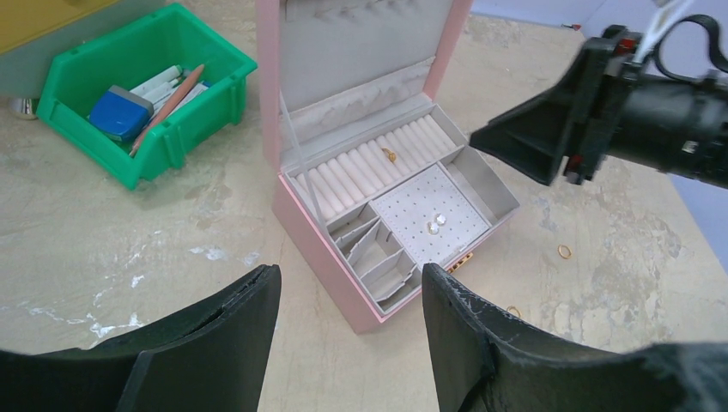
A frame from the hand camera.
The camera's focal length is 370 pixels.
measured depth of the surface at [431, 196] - 40.9 cm.
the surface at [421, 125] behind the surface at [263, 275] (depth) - 33.4 cm.
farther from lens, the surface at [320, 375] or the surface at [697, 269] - The surface at [697, 269].
